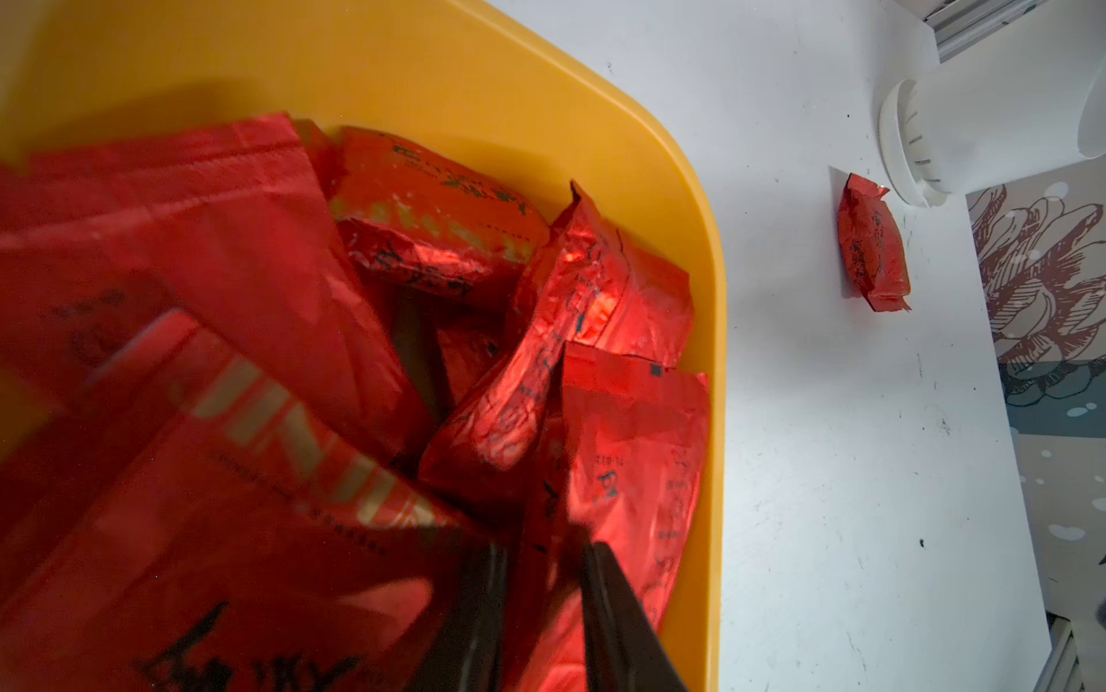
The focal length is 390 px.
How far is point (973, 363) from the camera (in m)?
0.424
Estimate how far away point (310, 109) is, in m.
0.111
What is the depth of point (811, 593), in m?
0.242
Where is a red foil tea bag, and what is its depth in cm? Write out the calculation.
Location: (870, 239)
Edge pixels: (856, 175), (885, 311)
Apparent span = √((885 - 856)² + (311 - 175)²) = 139 px
Actual span ≈ 10.2 cm
Distance = focal length · actual span / apparent span = 390 · 10.2 / 139 = 28.6 cm
